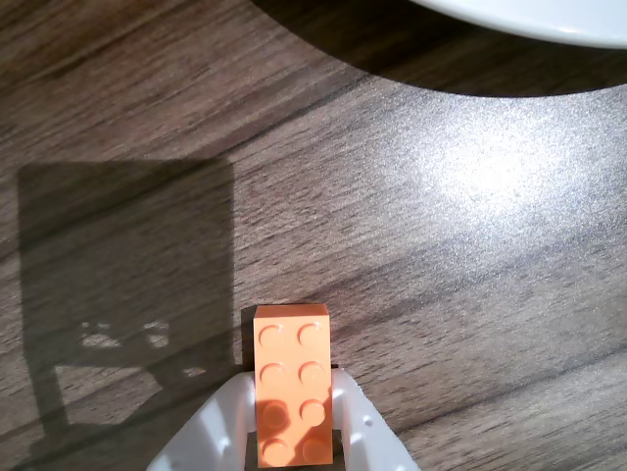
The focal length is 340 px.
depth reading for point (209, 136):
9.3 cm
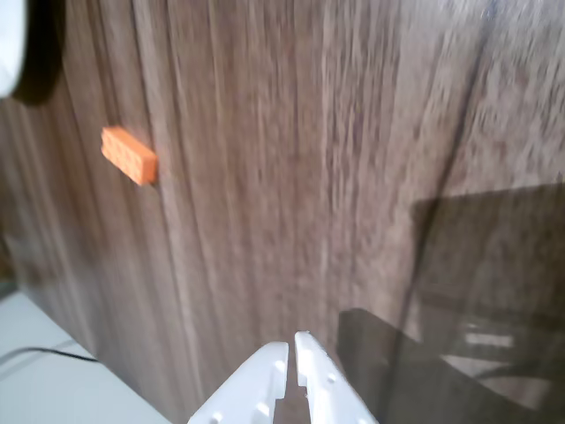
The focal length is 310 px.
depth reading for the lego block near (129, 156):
16.9 cm
